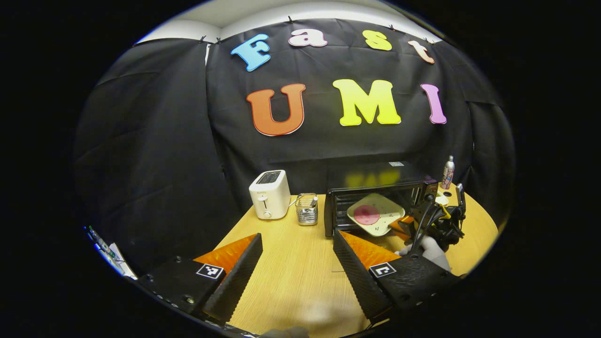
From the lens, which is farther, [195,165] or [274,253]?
[195,165]

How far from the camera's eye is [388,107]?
1.945 ft

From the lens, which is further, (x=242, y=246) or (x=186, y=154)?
(x=186, y=154)

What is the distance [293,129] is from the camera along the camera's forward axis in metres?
0.692

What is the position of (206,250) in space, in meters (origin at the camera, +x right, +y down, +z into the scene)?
(-0.507, 0.492, 0.597)

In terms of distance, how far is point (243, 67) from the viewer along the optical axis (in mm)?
604

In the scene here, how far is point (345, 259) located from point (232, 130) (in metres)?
0.779

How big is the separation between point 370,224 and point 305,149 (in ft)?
1.619

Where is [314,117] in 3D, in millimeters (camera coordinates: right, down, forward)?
(74, -292, 666)

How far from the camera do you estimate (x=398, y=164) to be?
44.0cm

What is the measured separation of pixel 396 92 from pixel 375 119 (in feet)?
0.767

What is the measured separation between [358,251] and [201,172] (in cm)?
75.0

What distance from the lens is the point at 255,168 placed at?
76.4cm

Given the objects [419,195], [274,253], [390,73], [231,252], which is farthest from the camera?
[390,73]

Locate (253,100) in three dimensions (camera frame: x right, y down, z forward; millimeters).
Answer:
(-231, -411, 659)

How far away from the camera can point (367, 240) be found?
360 mm

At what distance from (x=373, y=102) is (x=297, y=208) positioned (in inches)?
25.78

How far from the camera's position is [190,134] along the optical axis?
1.822ft

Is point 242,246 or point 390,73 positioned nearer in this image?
point 242,246

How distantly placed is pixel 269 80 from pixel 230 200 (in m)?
0.781

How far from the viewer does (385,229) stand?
11.30 inches

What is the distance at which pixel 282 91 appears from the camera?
64.3 cm

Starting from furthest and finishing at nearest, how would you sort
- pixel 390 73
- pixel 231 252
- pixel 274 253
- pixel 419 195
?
pixel 390 73 > pixel 274 253 > pixel 419 195 > pixel 231 252
